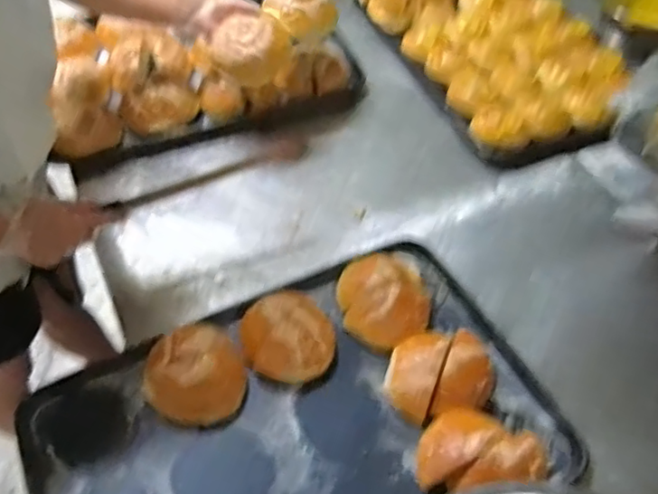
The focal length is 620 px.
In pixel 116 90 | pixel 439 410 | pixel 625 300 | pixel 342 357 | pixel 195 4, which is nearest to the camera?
pixel 439 410

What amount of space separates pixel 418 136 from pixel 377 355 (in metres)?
0.436

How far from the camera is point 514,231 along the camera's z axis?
961 millimetres

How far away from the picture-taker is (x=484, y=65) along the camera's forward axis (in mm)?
1151

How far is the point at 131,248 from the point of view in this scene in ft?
3.109

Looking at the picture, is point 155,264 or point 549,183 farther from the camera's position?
point 549,183

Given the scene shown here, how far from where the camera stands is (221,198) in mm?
1000

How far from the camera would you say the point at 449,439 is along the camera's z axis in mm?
717

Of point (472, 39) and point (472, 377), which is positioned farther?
point (472, 39)

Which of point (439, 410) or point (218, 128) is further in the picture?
point (218, 128)

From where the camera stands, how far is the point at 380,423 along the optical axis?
784mm

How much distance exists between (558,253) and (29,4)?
823 millimetres

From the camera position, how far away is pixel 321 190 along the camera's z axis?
3.352 feet

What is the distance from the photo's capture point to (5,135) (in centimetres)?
73.9

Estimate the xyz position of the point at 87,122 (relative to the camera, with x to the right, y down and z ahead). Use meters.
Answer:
(-0.406, -0.208, 1.033)

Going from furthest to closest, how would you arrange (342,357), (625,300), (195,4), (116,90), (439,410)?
(116,90) → (195,4) → (625,300) → (342,357) → (439,410)

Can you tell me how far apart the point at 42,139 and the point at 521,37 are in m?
0.895

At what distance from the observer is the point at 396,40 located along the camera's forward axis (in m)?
1.247

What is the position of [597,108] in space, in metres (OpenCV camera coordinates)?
(0.472, -0.244, 1.080)

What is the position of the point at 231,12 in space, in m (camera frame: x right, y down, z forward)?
(-0.158, -0.381, 0.999)

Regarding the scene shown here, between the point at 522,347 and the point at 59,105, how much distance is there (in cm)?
86.1

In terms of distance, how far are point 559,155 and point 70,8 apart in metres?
0.953

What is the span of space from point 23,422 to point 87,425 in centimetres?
7.9
